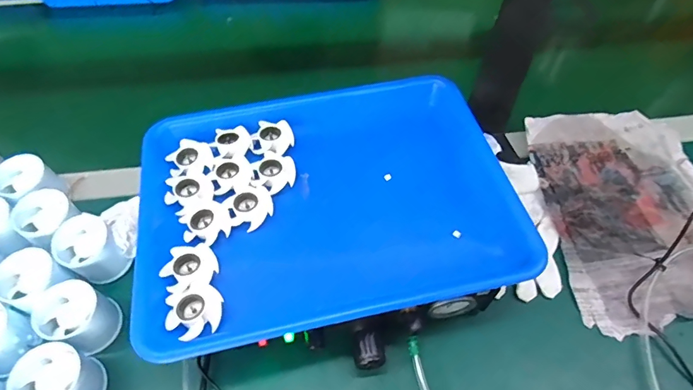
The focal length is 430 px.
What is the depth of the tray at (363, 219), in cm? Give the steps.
Edge pixels: (129, 317), (543, 240)
Actual span ≈ 40.5 cm
Span in pixels = sqrt((543 - 129)^2 + (317 - 240)^2) = 421 px
Depth = focal length * actual span / span in pixels = 430 * 40.5 / 421 = 41.4 cm
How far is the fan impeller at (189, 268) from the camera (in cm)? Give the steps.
Edge pixels: (158, 275), (216, 258)
Actual span ≈ 5.1 cm
Span in pixels = sqrt((216 - 158)^2 + (275 - 258)^2) = 60 px
Depth = focal length * actual span / span in pixels = 430 * 5.1 / 60 = 36.5 cm
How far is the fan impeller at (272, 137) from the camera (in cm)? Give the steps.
Edge pixels: (251, 137), (294, 137)
Actual span ≈ 4.5 cm
Span in pixels = 294 - 251 = 43 px
Depth = focal length * actual span / span in pixels = 430 * 4.5 / 43 = 45.0 cm
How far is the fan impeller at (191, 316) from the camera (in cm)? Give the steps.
Edge pixels: (166, 315), (222, 315)
Actual span ≈ 4.5 cm
Span in pixels = 222 - 166 = 56 px
Depth = focal length * actual span / span in pixels = 430 * 4.5 / 56 = 34.6 cm
